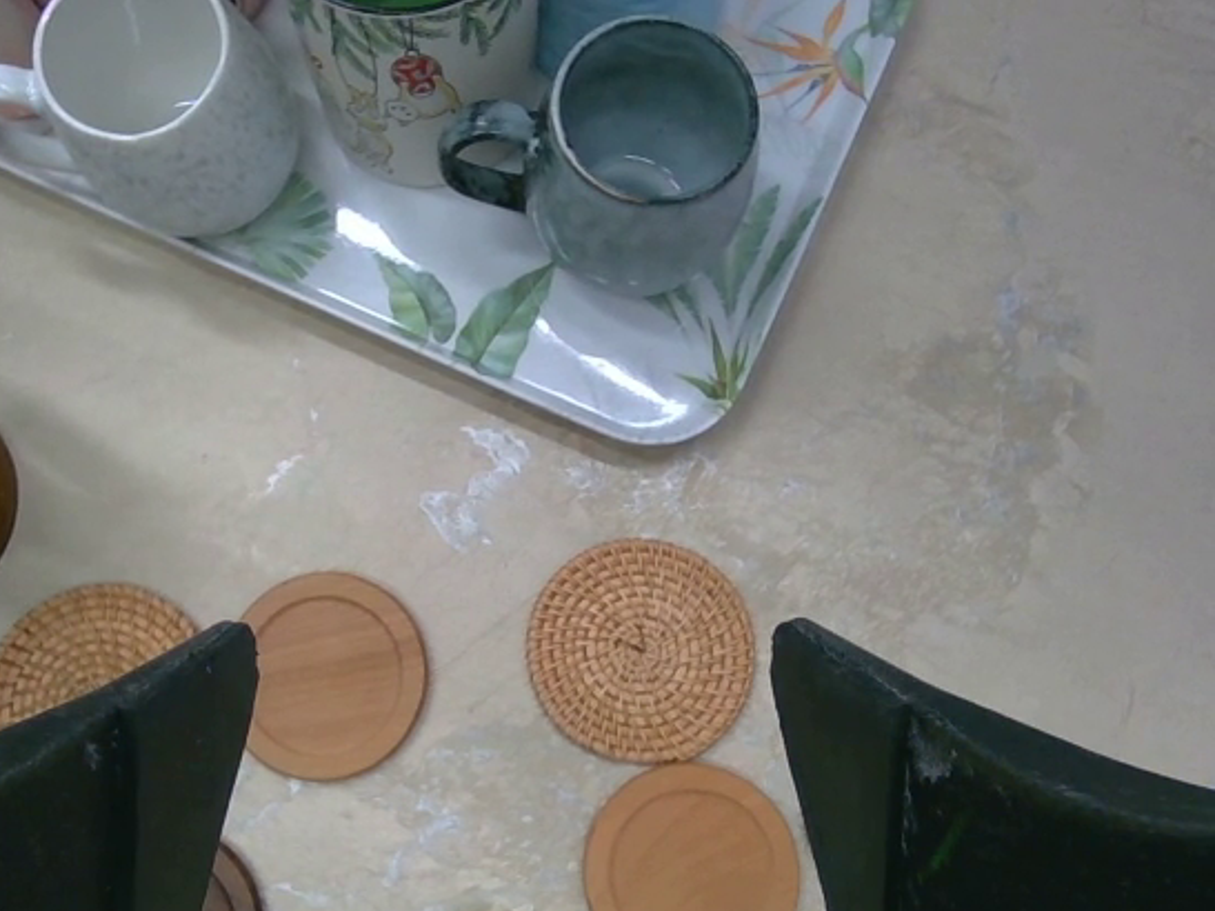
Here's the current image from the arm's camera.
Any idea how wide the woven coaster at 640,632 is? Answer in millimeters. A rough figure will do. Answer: 98
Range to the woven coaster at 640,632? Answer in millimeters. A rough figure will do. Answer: 385
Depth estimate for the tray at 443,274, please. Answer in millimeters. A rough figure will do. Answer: 410
